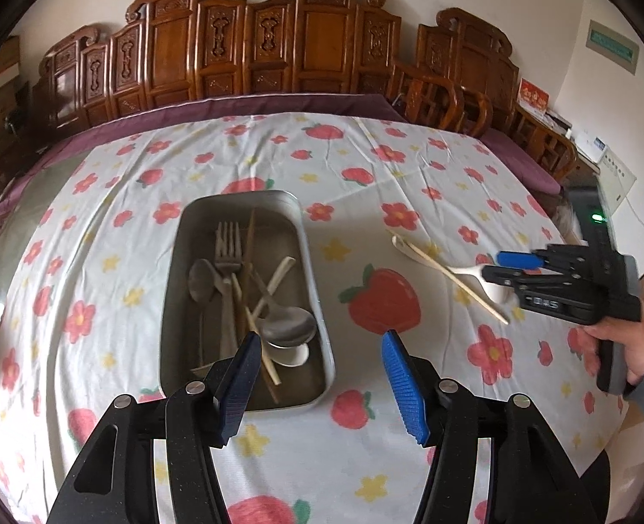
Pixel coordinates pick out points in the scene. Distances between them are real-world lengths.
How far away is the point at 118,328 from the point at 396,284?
30.1 centimetres

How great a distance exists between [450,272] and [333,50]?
1.13 m

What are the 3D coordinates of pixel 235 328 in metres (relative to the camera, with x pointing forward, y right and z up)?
(0.199, -0.070, -0.054)

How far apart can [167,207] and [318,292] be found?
0.24 meters

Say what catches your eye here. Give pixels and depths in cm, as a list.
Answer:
- tray (274, 237): 29.3 cm
- metal spoon (287, 322): 19.6 cm
- fork (228, 252): 25.7 cm
- white spoon (495, 292): 26.0 cm

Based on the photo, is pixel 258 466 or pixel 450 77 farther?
pixel 450 77

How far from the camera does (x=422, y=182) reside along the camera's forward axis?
40.6 centimetres

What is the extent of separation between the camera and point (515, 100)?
102.3cm

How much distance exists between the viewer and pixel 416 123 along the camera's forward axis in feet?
2.81

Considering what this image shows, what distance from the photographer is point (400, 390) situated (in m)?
0.09

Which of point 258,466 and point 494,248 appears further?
point 494,248

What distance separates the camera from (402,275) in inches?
11.06

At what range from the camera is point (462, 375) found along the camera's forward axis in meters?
0.21

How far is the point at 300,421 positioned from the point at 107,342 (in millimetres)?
209

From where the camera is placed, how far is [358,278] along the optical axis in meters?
0.27

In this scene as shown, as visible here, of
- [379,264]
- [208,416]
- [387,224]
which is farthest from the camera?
[387,224]

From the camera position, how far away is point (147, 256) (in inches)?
10.34

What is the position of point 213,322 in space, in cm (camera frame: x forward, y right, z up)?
(22.5, -10.1, -5.6)
